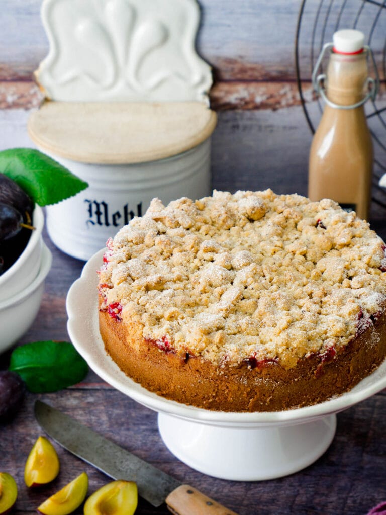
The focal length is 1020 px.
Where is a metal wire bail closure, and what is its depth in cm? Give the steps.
Location: (323, 77)
Edge pixels: (312, 74), (379, 87)
Size in pixels = sqrt((379 - 312)^2 + (87 - 74)^2) = 68 px
Real size ≈ 6.4 cm
Depth = focal length * real size / size in pixels = 1020 * 6.4 / 68 = 96.0 cm
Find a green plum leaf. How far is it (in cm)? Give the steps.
Location: (48, 365)
Edge pixels: (10, 362), (87, 368)
Size in pixels = sqrt((87 - 10)^2 + (368 - 362)^2) = 77 px
Real size ≈ 6.6 cm
Depth = focal length * real size / size in pixels = 1020 * 6.6 / 77 = 87.4 cm
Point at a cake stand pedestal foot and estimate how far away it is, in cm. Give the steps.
Location: (248, 447)
Edge pixels: (166, 444), (326, 447)
Size in pixels = sqrt((326 - 166)^2 + (447 - 444)^2) = 160 px
Real size ≈ 12.6 cm
Depth = focal length * real size / size in pixels = 1020 * 12.6 / 160 = 80.3 cm
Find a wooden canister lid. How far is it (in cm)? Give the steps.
Location: (120, 130)
Edge pixels: (29, 132), (214, 125)
Size in pixels = sqrt((214 - 29)^2 + (132 - 125)^2) = 185 px
Real size ≈ 18.1 cm
Depth = focal length * real size / size in pixels = 1020 * 18.1 / 185 = 99.8 cm
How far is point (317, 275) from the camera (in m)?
0.765
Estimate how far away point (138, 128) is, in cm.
99.7
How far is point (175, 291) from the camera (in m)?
0.749
